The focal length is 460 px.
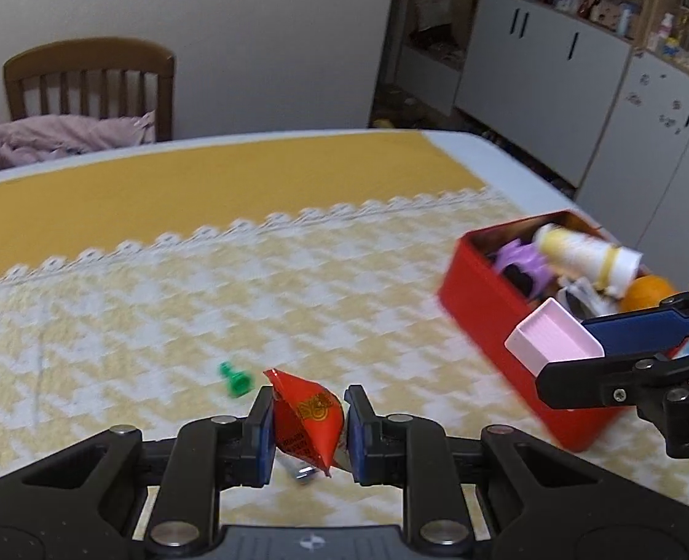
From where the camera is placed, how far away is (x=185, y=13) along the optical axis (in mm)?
955

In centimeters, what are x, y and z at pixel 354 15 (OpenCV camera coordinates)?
(4.1, -77.2, 118.7)

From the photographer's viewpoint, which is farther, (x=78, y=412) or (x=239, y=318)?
(x=239, y=318)

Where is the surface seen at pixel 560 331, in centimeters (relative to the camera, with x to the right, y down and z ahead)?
(9.7, 2.3, 19.1)

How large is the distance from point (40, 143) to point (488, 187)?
0.856 m

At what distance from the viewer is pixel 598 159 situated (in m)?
1.915

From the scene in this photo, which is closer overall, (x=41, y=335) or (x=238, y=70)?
(x=41, y=335)

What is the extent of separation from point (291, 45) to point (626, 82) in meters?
1.529

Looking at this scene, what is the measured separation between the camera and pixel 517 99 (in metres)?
2.246

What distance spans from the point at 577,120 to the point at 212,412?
7.407 feet

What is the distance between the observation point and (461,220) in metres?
0.489

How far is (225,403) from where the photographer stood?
276 mm

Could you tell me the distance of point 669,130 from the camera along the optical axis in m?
1.546

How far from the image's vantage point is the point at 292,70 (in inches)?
47.93

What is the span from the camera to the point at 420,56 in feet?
9.165

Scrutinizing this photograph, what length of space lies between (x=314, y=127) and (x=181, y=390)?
1.233 meters
